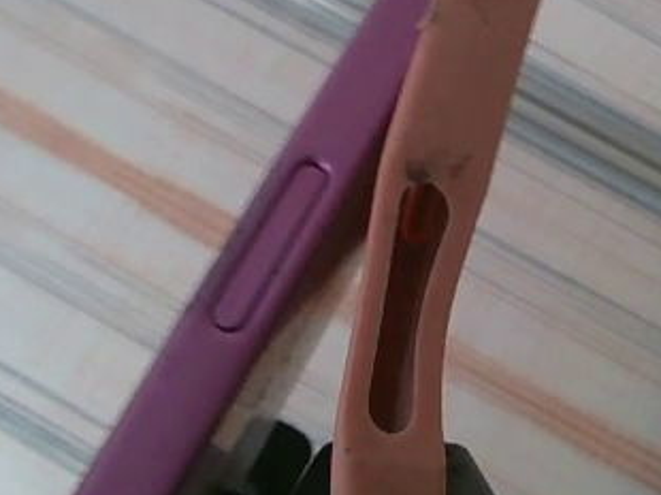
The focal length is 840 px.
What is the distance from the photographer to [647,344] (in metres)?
0.757

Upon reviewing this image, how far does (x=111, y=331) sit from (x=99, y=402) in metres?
0.060

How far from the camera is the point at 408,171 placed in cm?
7.5

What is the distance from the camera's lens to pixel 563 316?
76.0cm

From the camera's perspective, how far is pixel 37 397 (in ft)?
2.399

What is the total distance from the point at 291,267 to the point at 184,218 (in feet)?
2.292

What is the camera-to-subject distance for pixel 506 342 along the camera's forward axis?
75.4 cm

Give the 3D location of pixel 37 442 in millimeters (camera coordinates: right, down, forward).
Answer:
(-243, 161, 723)

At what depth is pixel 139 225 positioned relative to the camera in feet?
2.521

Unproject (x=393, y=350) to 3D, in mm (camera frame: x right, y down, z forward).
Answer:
(6, 9, 78)

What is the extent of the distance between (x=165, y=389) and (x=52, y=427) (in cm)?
69.1

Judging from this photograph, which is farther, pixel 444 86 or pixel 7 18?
pixel 7 18

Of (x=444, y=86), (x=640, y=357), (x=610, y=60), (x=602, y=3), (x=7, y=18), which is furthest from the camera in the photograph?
(x=7, y=18)

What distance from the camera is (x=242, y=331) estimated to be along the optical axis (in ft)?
0.274

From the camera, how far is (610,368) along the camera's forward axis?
2.463 feet

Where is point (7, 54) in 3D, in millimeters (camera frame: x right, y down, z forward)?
(-303, -183, 802)

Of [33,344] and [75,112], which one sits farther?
[75,112]

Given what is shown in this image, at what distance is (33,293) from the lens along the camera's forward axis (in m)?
0.751

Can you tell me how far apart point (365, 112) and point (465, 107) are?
1.2cm

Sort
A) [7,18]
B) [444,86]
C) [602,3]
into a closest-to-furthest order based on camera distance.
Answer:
1. [444,86]
2. [602,3]
3. [7,18]

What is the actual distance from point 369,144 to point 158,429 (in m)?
0.034

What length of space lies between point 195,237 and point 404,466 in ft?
2.306

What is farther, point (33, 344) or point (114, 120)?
point (114, 120)
